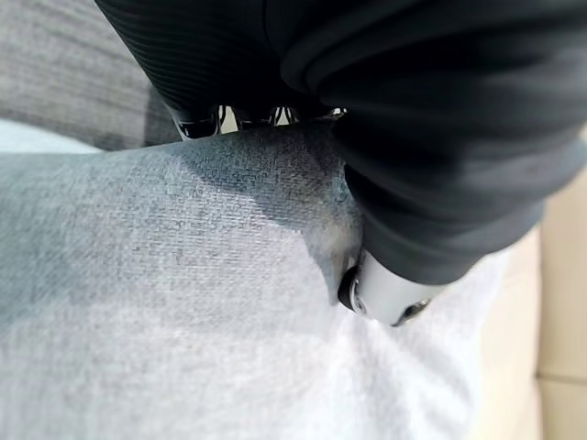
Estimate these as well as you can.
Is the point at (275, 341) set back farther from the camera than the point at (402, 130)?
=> Yes
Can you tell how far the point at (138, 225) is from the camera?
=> 7.6 cm
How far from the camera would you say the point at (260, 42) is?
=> 7.8 cm
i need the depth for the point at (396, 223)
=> 7.0 cm
